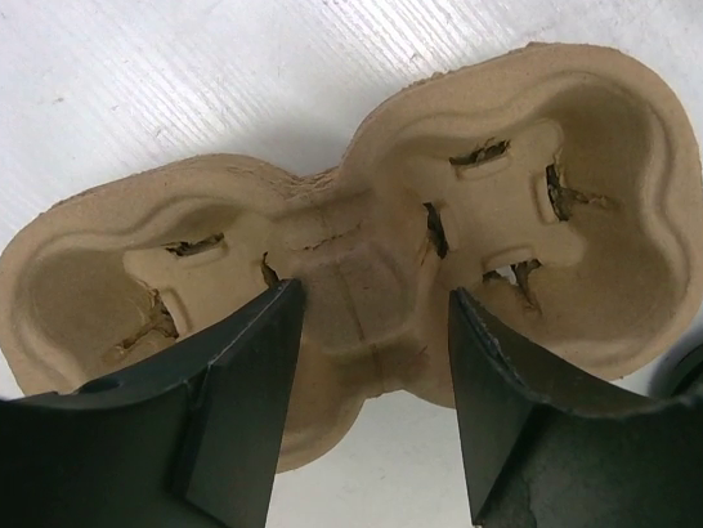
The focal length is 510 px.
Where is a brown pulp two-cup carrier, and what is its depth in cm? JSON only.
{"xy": [586, 216], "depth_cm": 17.5}
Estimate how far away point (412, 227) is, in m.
0.17
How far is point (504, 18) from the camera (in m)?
0.19
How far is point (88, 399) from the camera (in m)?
0.06
